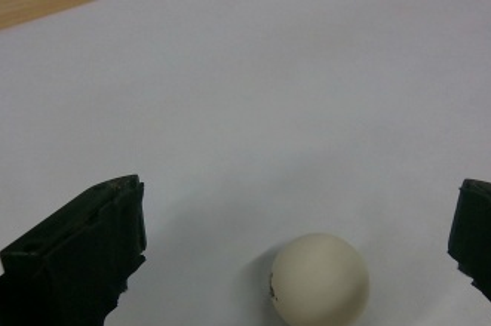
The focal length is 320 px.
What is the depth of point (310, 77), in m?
0.227
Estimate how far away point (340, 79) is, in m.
0.227
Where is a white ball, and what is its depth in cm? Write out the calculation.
Position in the image: (319, 283)
Endpoints: (270, 284), (368, 284)
Span in pixels = 368 - 270 = 98 px
Physical span ≈ 3.8 cm
Depth = focal length · physical span / span in pixels = 320 · 3.8 / 98 = 12.4 cm
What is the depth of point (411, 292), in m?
0.152
